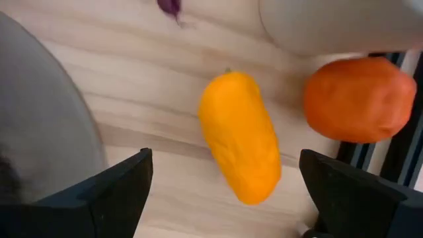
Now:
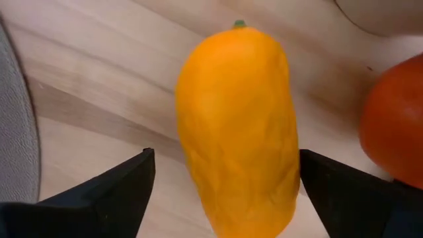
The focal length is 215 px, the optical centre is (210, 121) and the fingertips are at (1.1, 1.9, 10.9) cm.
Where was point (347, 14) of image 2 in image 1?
[281, 47]
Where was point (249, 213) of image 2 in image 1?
[254, 171]
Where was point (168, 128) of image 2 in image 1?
[188, 137]
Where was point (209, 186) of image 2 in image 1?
[228, 161]
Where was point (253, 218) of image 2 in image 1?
[256, 174]
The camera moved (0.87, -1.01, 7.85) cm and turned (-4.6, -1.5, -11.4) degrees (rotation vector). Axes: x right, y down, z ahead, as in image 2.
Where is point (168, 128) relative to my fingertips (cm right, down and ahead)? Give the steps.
Match in image 1: (188, 137)
Lens distortion: small
Without the rotation = (188, 137) rotated by (4.6, 1.5, 11.4) degrees = (193, 116)
Shift in x = 193 - 168 = 25 px
Pixels from centre = 193 - 210 = -17 px
Depth = (focal length · move right - pixels from centre · move ahead) / shift = (215 · 0.87 - (-17) · 7.85) / 25 = (187.05 - (-133.45)) / 25 = 320.5 / 25 = 12.8 cm
Right of the camera = (x - centre x) · depth / focal length = (168 - 210) · 12.8 / 215 = -2.5 cm
Down from the camera = (y - centre y) · depth / focal length = (128 - 121) · 12.8 / 215 = 0.4 cm
Offset = (right, down, depth) - fingertips = (-2.5, 0.4, 12.8) - (1.1, 1.9, 10.9) = (-3.6, -1.5, 1.9) cm
Between the fingers? no
